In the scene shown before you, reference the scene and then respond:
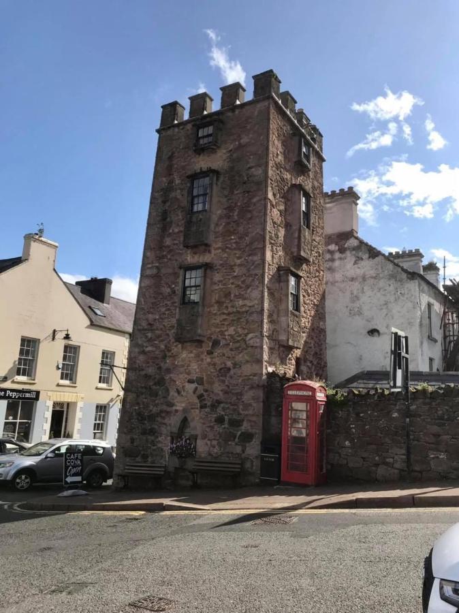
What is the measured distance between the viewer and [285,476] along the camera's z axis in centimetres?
1221

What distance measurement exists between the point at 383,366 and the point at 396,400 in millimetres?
8686

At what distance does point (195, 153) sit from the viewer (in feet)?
56.9

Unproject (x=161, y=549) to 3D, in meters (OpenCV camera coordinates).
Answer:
(-0.96, 3.44, 6.68)

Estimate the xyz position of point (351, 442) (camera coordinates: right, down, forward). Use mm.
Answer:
(3102, 3467, 12078)

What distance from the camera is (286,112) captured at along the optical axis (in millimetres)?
17078

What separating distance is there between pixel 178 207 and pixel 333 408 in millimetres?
9005

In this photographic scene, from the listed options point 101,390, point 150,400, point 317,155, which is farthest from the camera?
point 101,390

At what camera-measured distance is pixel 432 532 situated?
21.5 ft

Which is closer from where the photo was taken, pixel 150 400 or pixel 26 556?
pixel 26 556

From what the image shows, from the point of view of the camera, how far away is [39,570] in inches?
243

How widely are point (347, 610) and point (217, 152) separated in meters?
15.1

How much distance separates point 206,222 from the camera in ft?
52.4

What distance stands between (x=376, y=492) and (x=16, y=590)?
7.08m

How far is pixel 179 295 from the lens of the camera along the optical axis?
1584 cm

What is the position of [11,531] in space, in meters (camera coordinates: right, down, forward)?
(-4.03, 4.17, 8.77)

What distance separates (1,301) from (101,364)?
7.19 m

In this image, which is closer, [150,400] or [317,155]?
[150,400]

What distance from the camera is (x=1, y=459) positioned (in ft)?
49.1

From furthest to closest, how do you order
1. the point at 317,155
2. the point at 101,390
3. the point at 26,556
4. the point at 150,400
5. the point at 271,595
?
the point at 101,390 > the point at 317,155 > the point at 150,400 > the point at 26,556 > the point at 271,595

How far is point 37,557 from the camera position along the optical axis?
6.83 metres

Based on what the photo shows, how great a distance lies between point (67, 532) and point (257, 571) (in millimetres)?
4561

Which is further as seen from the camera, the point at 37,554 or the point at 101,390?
the point at 101,390
